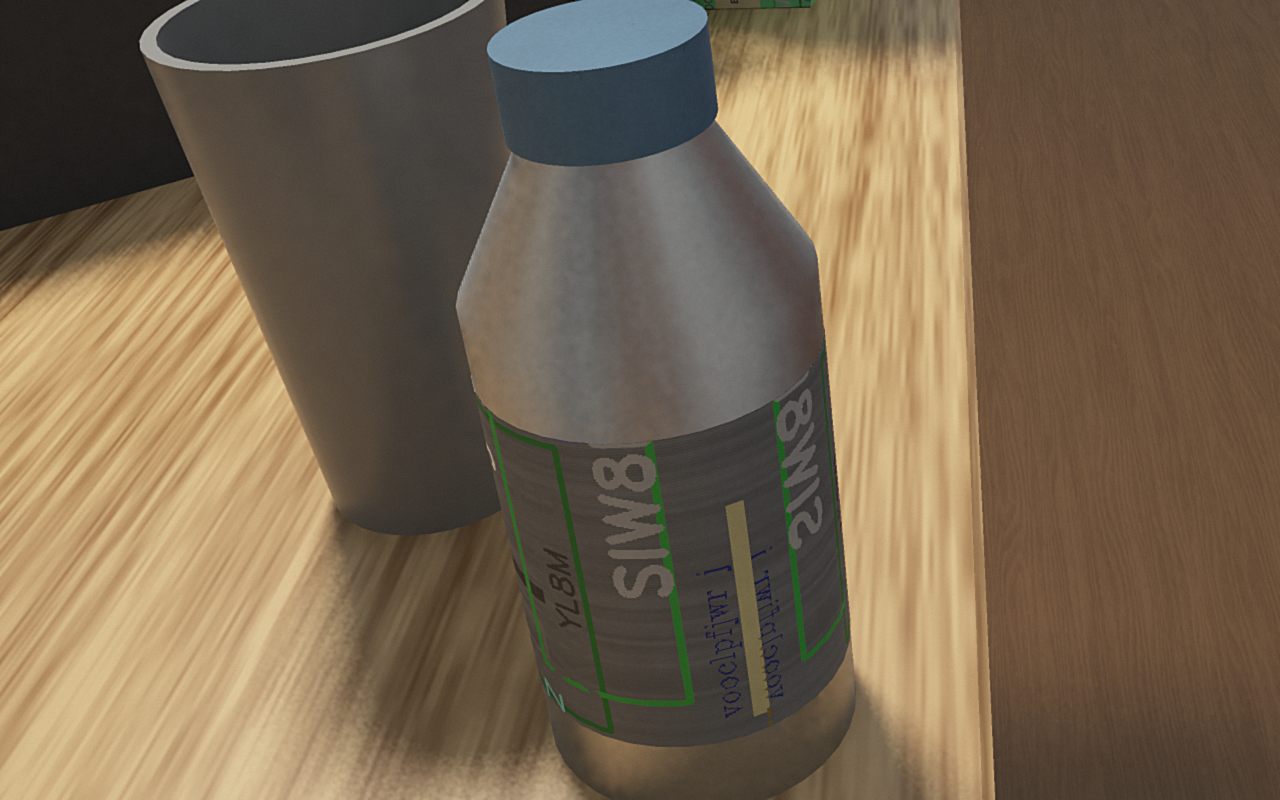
Q1. How far into the scene is the spot at <19, 109>, counting from the camera?
[A] 321 mm [B] 490 mm
A1. [B]

Q2. Give the depth of the bottle at <658, 416> relative to the camera.
[A] 1914 mm [B] 209 mm [C] 915 mm [D] 437 mm
A2. [B]

Q3. Give me the depth of the cup at <352, 223>.
[A] 280 mm [B] 28 mm [C] 60 mm [D] 129 mm
A3. [A]

Q4. Tell me the distance from the viewpoint to the spot at <209, 415>.
[A] 1695 mm [B] 381 mm [C] 627 mm [D] 1031 mm
A4. [B]

Q5. Tell me how far it is between the bottle at <658, 416> and the cup at <352, 223>.
[A] 51 mm [B] 96 mm [C] 182 mm [D] 27 mm
A5. [B]

Q6. Give me the depth of the spot at <406, 499>.
[A] 1124 mm [B] 599 mm [C] 320 mm [D] 170 mm
A6. [C]

